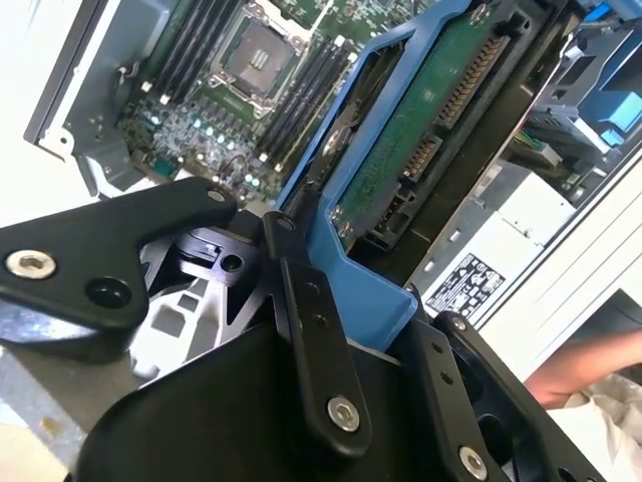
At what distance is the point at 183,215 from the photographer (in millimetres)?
95

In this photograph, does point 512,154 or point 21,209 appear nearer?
point 512,154

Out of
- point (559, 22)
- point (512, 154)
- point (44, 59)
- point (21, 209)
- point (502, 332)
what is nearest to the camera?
point (559, 22)

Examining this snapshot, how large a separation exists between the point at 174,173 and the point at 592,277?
63.4 cm

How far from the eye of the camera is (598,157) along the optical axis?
0.358 meters

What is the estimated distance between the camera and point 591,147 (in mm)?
358

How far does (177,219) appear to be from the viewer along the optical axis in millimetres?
93

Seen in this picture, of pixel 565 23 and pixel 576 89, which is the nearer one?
pixel 565 23

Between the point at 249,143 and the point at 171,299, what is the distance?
236mm

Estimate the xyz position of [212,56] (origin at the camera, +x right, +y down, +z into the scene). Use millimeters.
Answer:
(-114, -193, 419)

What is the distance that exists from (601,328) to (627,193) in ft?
1.500

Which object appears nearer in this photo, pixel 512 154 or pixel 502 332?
pixel 512 154

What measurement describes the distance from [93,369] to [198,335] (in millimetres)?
508

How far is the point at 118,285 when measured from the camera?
2.79 inches

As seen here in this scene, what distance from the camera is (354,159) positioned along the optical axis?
140 mm

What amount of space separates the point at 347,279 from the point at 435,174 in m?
0.042

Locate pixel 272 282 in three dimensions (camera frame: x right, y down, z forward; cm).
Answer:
(-1.1, 1.0, 9.6)

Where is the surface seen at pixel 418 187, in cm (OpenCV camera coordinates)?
(3.0, -1.6, 12.2)

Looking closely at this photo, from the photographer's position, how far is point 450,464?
7.0 cm

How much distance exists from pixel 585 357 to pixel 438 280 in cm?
66.8

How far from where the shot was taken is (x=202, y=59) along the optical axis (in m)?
0.419

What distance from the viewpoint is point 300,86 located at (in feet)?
1.424

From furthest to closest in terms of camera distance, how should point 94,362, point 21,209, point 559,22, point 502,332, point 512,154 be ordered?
point 502,332, point 21,209, point 512,154, point 559,22, point 94,362
